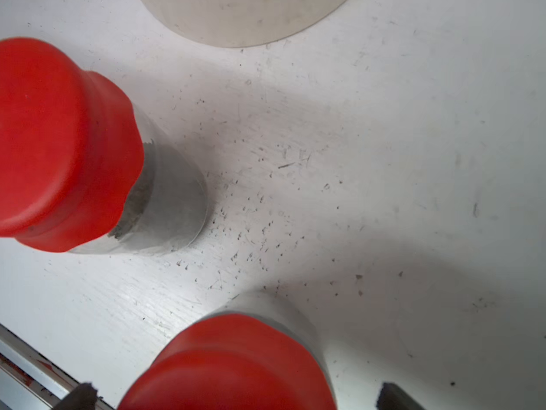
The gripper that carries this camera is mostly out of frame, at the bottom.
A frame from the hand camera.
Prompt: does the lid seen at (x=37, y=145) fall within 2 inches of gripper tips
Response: no

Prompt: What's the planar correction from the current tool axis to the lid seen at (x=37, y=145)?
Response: left 2.5 inches; up 2.7 inches

